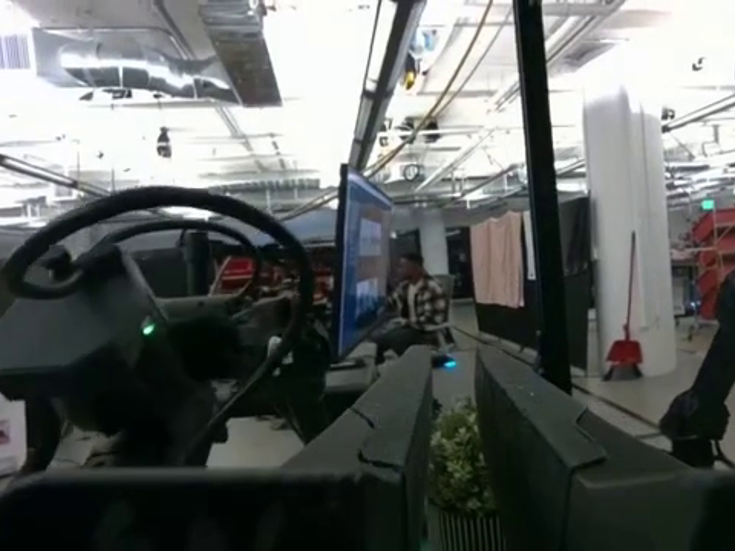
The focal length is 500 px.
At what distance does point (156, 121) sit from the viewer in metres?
5.012

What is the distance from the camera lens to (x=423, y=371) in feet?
0.294

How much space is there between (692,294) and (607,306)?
1.463 meters

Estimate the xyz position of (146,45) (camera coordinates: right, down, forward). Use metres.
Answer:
(-1.526, -1.601, 3.574)

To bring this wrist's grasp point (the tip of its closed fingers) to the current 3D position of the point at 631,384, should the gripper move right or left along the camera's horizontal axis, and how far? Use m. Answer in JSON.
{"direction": "right", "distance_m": 2.235}

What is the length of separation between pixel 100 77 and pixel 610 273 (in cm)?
430.1

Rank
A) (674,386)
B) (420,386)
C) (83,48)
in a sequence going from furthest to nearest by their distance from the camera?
(674,386) → (83,48) → (420,386)

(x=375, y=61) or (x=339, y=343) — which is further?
(x=375, y=61)

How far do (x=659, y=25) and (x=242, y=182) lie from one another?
4.158 meters

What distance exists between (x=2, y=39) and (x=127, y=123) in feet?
4.979

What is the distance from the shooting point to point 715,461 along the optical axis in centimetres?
77.2

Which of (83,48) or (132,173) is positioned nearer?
(83,48)

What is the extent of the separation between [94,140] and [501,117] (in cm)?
412.3

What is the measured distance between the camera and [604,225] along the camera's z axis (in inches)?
169.93

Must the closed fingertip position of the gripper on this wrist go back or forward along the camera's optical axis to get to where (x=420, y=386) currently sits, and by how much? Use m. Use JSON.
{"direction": "back", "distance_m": 0.025}

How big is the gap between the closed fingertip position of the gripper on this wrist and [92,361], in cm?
16.9

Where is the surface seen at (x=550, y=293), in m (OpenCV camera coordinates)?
(0.288, 0.028, 0.757)

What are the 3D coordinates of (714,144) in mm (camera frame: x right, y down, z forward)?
(3669, -1388, 4927)

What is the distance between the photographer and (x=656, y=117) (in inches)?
167.63

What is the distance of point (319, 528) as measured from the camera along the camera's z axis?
3.7 centimetres

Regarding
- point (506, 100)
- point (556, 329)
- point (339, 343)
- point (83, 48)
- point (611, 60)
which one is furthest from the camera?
point (506, 100)

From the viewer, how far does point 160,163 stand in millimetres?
5268

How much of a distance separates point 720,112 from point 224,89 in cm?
480.8

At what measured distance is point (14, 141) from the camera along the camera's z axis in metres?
4.926

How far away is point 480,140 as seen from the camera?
208.28 inches

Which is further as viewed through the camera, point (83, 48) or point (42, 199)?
point (42, 199)

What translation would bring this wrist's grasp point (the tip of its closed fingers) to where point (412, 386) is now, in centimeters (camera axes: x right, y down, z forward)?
(-1.2, -0.1, -2.5)
